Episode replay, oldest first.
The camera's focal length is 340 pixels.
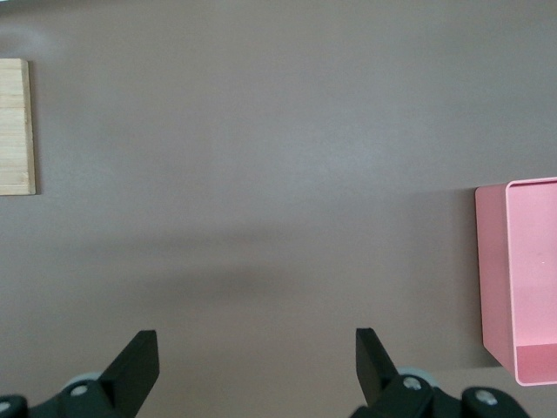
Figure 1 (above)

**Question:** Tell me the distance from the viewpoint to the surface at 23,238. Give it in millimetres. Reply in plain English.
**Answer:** Maybe 620 millimetres.

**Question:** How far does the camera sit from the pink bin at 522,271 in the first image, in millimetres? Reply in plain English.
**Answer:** Looks like 610 millimetres.

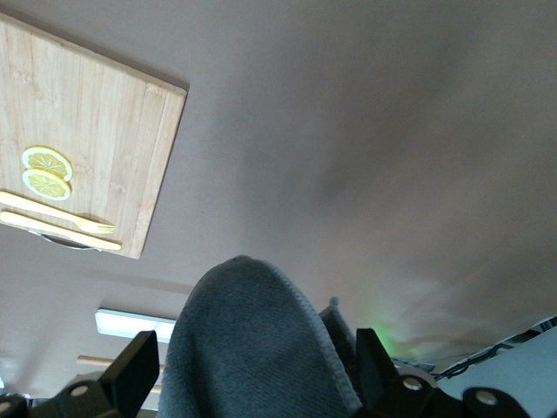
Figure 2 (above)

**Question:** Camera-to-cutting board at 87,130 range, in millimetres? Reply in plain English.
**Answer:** I'd estimate 403 millimetres.

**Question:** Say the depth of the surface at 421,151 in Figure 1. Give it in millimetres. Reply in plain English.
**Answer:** Approximately 601 millimetres.

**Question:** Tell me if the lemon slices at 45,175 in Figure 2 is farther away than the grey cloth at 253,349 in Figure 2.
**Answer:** Yes

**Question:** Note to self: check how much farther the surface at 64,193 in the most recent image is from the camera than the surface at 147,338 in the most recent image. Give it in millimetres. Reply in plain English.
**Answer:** I'd say 335 millimetres.

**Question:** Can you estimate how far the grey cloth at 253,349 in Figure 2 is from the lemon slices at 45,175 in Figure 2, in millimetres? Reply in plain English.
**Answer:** I'd say 425 millimetres.

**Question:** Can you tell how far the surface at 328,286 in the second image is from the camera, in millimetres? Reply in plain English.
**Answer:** Maybe 661 millimetres.

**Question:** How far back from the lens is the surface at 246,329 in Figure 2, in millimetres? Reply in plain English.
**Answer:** I'd estimate 187 millimetres.

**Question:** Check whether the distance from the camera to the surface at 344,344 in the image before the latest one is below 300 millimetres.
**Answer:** No

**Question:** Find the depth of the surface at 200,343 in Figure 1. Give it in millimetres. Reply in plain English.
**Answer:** It's roughly 627 millimetres from the lens.

